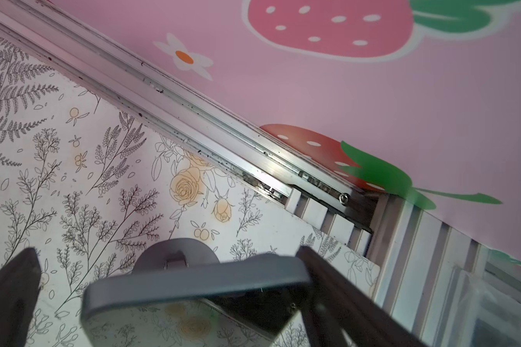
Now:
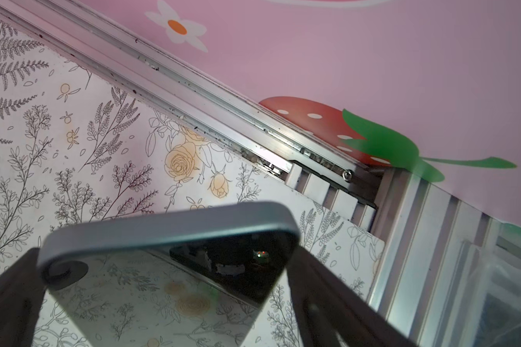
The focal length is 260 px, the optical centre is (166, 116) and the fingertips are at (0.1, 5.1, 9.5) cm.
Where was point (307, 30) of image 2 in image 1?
[311, 74]
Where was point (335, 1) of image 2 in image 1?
[338, 55]
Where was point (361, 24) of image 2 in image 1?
[361, 75]
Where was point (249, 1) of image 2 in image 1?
[257, 45]
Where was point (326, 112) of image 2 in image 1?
[324, 141]
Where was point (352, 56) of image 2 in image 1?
[352, 99]
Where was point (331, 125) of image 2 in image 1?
[329, 153]
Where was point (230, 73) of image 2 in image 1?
[233, 100]
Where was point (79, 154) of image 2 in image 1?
[86, 177]
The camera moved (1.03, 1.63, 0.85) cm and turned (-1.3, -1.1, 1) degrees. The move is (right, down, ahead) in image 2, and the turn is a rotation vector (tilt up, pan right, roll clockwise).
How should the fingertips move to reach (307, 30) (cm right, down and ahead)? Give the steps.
Same point in image 1: (311, 74)
Lens distortion: small, but non-square pixels can throw off triangulation
Depth by eye ~ 14.5 cm
Right of the camera ~ 7.9 cm
Down from the camera ~ -4.5 cm
Offset = (right, down, depth) - fingertips = (7.9, -4.5, 14.5) - (0.1, 5.1, 9.5) = (7.8, -9.6, 5.0) cm
Would the fingertips close on that exact spot? no
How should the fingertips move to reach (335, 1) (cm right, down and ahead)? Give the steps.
Same point in image 1: (338, 55)
Lens distortion: small
Corrected for the turn = (338, 55) rotated by (1.3, 1.1, -1) degrees = (345, 45)
Shift in y = 45 - 1 = 44 px
Pixels from centre = 45 - 116 = -71 px
Depth = (focal length * move down - pixels from centre * move ahead) / shift = (260 * 1.63 - (-71) * 0.85) / 44 = (423.8 - (-60.35)) / 44 = 484.15 / 44 = 11.0 cm
Right of the camera ~ 7.2 cm
Down from the camera ~ -4.6 cm
Offset = (right, down, depth) - fingertips = (7.2, -4.6, 11.0) - (0.1, 5.1, 9.5) = (7.1, -9.7, 1.5) cm
Would the fingertips close on that exact spot? no
